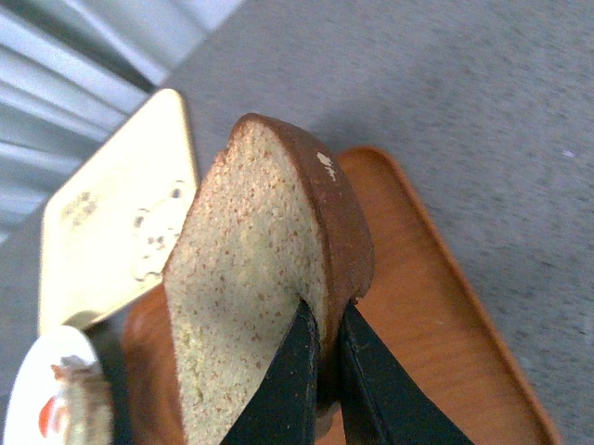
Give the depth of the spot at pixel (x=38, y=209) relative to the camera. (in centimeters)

61.3

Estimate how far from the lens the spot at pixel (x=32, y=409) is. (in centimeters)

42.9

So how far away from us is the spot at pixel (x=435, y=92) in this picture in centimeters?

27.0

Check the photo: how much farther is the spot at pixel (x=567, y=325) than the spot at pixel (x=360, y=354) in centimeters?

11.2

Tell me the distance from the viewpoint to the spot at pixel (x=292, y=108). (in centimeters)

35.5

